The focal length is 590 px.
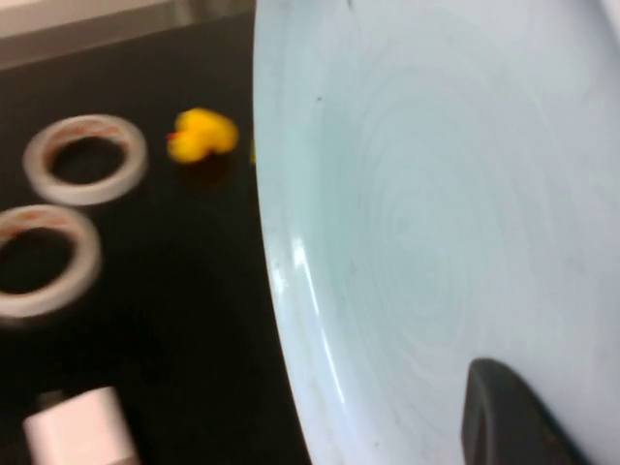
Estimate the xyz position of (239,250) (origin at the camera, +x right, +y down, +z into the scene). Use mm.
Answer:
(-58, 4, 497)

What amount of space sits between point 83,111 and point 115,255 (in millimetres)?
170

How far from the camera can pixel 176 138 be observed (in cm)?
54.4

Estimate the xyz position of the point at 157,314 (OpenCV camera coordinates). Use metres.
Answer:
(-0.118, 0.054, 0.461)

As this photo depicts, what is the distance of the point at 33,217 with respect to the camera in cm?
49.6

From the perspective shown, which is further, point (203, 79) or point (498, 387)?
point (203, 79)

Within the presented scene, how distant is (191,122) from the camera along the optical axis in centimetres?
54.0

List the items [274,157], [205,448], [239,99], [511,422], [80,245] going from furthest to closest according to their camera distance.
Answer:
[239,99] → [80,245] → [205,448] → [274,157] → [511,422]

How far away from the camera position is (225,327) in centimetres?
45.8

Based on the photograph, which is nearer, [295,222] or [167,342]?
[295,222]

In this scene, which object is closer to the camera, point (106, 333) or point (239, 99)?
point (106, 333)

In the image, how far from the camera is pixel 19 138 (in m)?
0.550

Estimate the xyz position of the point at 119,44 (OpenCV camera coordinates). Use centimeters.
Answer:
(-19.9, -21.3, 62.5)

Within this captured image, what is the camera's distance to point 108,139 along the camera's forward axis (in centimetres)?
55.4

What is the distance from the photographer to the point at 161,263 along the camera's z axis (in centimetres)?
48.7

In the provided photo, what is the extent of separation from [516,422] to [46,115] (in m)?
0.574

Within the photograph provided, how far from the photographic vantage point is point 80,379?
16.95 inches

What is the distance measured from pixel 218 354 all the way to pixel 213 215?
0.424ft

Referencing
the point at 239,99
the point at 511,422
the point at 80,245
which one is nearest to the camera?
the point at 511,422

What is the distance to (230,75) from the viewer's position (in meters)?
0.608

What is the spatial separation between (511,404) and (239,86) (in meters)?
0.548

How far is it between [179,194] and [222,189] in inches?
1.49

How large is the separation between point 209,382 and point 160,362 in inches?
1.59
